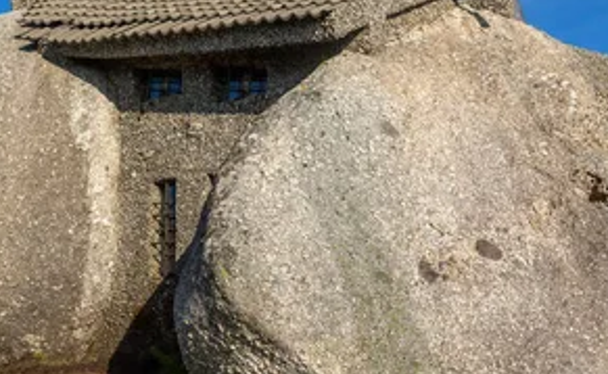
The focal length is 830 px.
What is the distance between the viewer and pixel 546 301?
9.08 metres

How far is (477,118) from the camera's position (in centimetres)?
1062

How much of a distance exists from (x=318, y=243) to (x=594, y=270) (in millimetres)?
3183

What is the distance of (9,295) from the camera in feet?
41.2

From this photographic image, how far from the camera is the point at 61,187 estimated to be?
13.1 metres

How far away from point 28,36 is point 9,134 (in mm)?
1832

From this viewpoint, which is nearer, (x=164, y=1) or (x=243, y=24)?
(x=243, y=24)

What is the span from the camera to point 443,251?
9.13 metres

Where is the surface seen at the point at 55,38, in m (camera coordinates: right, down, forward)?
(-4.03, -2.40, 13.35)

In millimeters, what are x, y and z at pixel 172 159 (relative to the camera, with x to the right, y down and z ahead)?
(-2067, -428, 12981)

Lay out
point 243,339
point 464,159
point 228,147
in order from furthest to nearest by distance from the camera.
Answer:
point 228,147
point 464,159
point 243,339

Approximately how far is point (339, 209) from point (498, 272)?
1857 mm

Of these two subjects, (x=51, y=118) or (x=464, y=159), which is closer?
(x=464, y=159)

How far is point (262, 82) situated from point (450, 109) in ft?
10.4

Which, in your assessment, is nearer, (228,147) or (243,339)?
(243,339)

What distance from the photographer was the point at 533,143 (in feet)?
35.0

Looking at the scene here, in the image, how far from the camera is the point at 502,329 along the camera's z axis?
28.6ft

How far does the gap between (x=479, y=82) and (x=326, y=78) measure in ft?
7.32

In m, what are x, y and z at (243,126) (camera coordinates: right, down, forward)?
(-0.90, -0.90, 12.35)

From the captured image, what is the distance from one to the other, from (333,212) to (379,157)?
92 centimetres

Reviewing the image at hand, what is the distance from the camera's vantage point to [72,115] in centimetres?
1346

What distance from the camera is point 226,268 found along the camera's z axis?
8.59 metres

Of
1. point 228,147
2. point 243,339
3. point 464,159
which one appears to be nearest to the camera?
point 243,339
